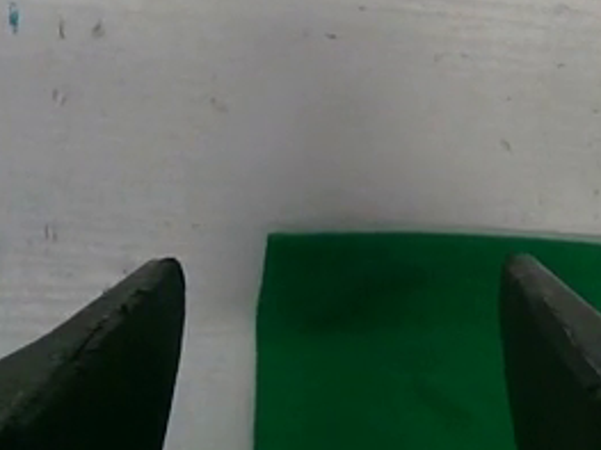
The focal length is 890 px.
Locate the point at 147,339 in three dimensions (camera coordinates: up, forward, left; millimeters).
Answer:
(-15, 129, 21)

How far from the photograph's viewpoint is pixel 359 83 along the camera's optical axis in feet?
0.64

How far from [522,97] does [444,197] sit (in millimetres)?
28

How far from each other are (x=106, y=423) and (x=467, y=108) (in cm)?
11.3

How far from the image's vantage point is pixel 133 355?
0.12 metres

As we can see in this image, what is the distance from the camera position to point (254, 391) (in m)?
0.21

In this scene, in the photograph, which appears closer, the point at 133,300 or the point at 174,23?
the point at 133,300

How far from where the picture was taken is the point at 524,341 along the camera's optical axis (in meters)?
0.13

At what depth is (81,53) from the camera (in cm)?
19.6

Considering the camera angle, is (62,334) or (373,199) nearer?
(62,334)

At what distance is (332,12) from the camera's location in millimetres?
191

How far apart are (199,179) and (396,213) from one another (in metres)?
0.04

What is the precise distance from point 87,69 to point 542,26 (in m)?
0.10

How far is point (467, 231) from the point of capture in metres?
0.20

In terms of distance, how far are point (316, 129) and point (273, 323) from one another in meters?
0.04

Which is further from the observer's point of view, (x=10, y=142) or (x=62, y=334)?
(x=10, y=142)

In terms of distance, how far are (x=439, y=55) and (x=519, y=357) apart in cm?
8.3

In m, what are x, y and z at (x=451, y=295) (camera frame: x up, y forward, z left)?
(-0.016, 0.202, -0.034)

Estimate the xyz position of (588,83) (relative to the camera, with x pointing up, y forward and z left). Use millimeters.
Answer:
(31, 190, -64)

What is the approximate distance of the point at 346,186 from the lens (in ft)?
0.65

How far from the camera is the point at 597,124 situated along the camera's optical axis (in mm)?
192
